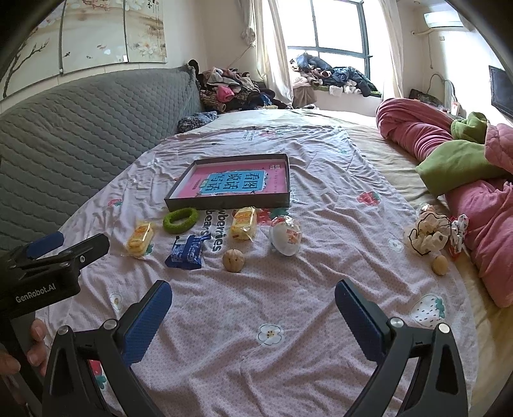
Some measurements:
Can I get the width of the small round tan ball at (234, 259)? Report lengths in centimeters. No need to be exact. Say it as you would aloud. three centimetres
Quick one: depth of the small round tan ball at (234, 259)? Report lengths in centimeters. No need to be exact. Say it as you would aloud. twenty-nine centimetres
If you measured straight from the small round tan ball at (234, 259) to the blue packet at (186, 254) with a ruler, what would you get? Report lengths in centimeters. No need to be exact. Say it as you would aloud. nine centimetres
